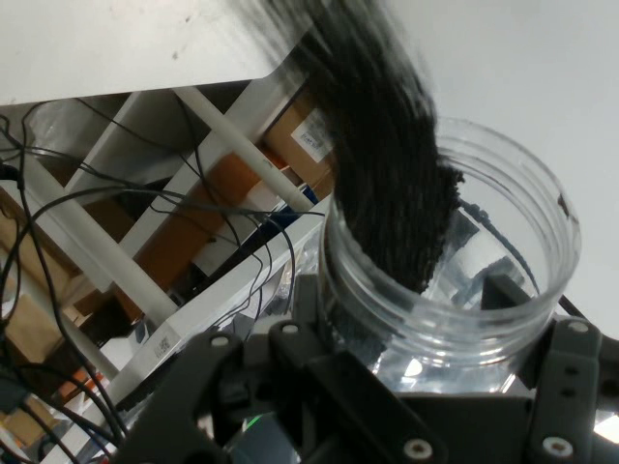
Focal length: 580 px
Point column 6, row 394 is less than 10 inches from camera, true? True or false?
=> false
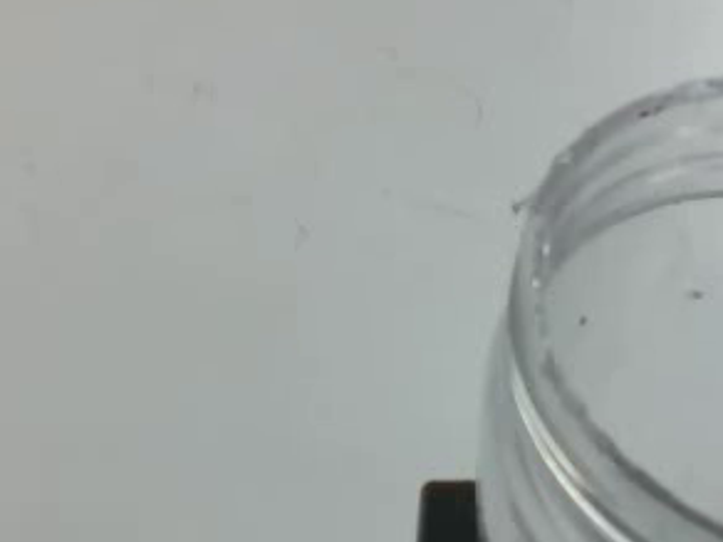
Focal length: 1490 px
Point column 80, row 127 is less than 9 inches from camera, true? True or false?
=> false
